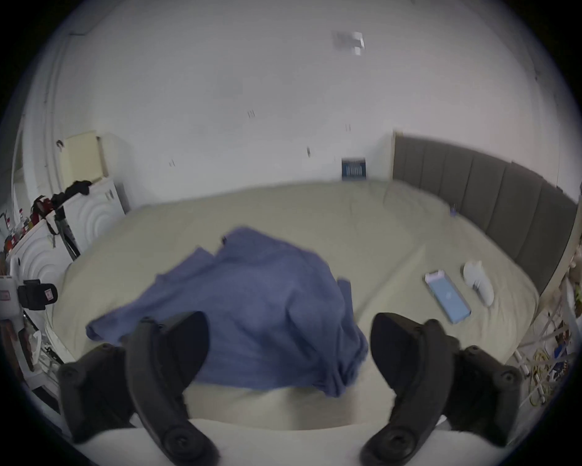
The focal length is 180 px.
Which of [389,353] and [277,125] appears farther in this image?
[277,125]

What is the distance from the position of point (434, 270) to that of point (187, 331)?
0.483 meters

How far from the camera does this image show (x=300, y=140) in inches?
39.48

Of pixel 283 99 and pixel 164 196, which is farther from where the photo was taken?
pixel 164 196

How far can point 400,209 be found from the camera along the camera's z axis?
23.17 inches

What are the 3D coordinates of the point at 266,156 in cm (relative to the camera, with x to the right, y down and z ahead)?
(-15.4, -49.0, 104.3)

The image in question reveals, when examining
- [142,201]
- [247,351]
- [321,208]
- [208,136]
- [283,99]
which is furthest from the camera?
[142,201]

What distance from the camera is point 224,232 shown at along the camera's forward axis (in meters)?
0.571

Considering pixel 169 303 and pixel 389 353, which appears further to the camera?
pixel 169 303

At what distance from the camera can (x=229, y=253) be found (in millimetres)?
452

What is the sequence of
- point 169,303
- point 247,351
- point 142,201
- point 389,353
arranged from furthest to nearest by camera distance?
point 142,201 > point 169,303 > point 247,351 > point 389,353

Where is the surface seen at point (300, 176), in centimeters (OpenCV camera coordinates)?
(6.3, -37.6, 111.8)

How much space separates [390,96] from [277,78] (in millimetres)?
754

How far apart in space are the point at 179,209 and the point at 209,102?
70.1cm

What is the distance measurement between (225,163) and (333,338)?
1145 millimetres

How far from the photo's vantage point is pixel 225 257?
44.2cm

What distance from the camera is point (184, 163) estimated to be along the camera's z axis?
3.348 feet

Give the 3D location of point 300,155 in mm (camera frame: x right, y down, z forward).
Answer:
(59, -497, 1049)

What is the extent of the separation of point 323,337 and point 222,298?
222 millimetres

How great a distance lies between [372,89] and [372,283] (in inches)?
47.09

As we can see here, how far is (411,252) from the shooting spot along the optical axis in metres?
0.392

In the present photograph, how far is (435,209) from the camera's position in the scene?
53.8 cm

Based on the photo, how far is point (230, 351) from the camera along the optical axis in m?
0.232
